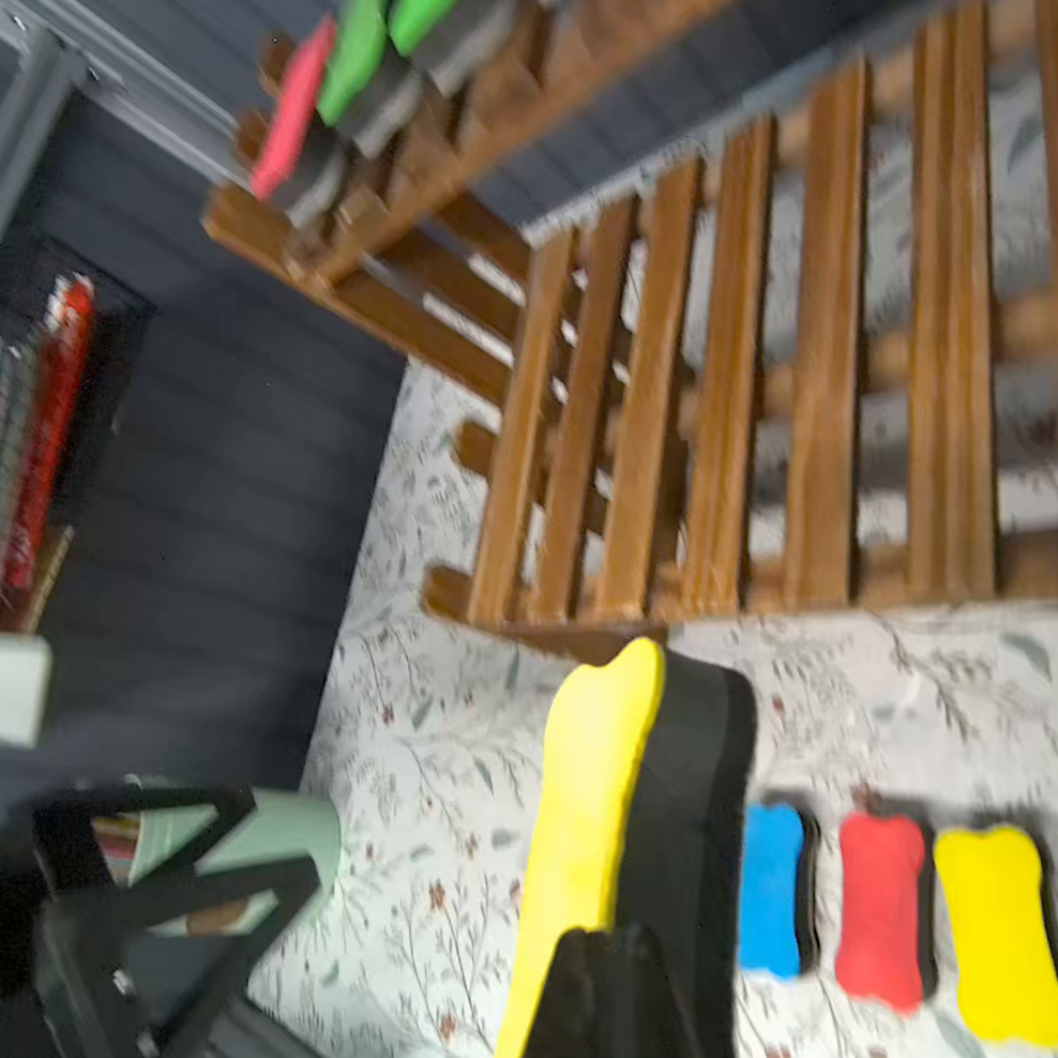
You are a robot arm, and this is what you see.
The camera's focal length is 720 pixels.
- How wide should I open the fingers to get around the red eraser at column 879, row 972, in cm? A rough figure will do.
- I'd say 3 cm.
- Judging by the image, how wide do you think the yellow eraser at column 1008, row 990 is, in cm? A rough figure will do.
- I'd say 3 cm.
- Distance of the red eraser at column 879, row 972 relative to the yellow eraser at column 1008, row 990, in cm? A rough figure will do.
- That's roughly 5 cm.
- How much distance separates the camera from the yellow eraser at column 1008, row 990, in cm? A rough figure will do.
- Somewhere near 27 cm.
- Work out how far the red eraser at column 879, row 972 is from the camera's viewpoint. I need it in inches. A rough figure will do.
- Approximately 12 in.
